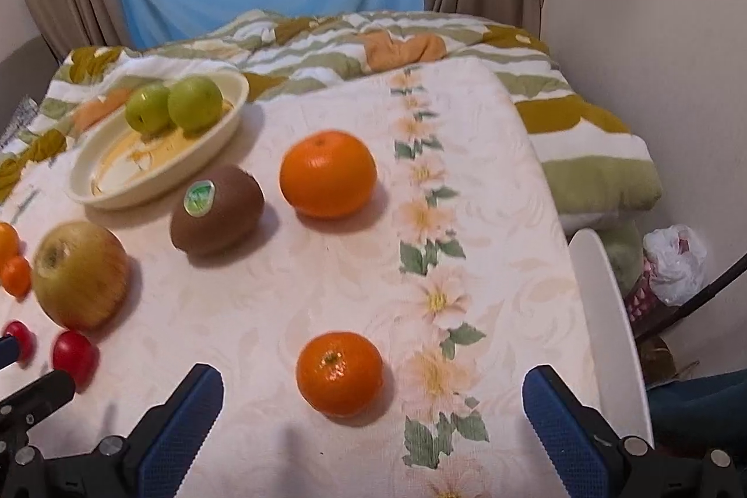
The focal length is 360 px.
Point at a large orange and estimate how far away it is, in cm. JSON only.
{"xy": [327, 173], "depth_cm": 19.0}
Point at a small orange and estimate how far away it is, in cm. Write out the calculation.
Position in the image: (340, 374)
Edges: (295, 374), (383, 374)
Size in pixels = 383 - 295 = 88 px
True size: about 3.6 cm
Distance = focal length * true size / size in pixels = 360 * 3.6 / 88 = 14.7 cm
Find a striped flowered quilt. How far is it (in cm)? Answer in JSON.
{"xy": [574, 126], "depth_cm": 41.1}
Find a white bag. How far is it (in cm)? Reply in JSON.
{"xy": [673, 266], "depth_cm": 47.1}
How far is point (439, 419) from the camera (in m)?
0.15
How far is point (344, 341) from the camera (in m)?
0.14
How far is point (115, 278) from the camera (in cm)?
17.8
